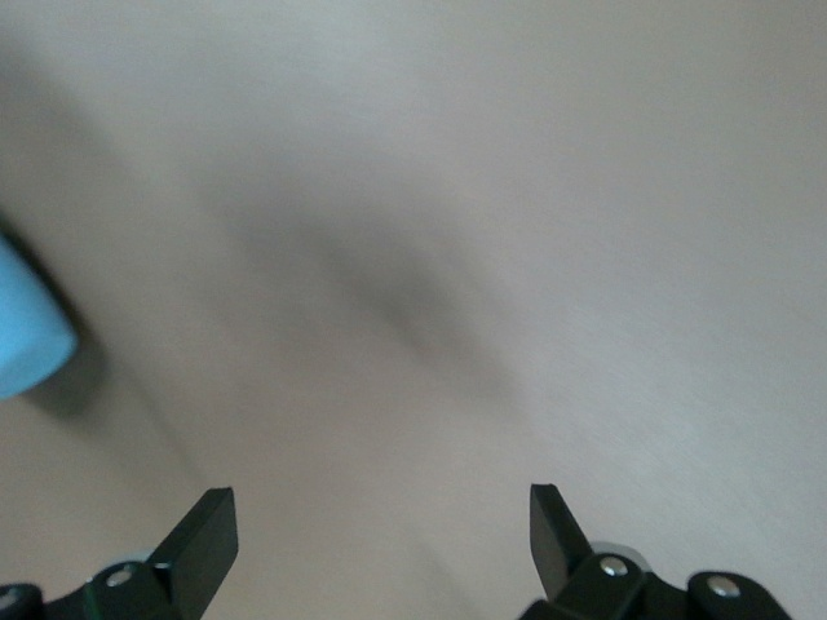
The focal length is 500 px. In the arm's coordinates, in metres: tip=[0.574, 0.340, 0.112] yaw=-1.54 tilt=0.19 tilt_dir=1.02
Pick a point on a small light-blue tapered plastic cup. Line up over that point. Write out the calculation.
Small light-blue tapered plastic cup: pixel (39, 339)
Where the gripper would land: (427, 418)
Gap right in the picture ≈ -0.202 m
Gap up in the picture ≈ 0.047 m
Picture right, in the arm's axes = (cos(yaw), sin(yaw)) = (cos(-1.54), sin(-1.54)) = (0.031, -1.000)
Picture up, in the arm's axes = (-sin(yaw), cos(yaw)) = (1.000, 0.031)
Move = gap right * picture right + gap up * picture up = -0.202 * (0.031, -1.000) + 0.047 * (1.000, 0.031) = (0.041, 0.203) m
Target = tip + move = (0.574, 0.340) + (0.041, 0.203) = (0.615, 0.543) m
Distance to move = sqrt(0.041^2 + 0.203^2) = 0.207 m
Lined up before the move (within 0.02 m)? 0.207 >= 0.02, so no
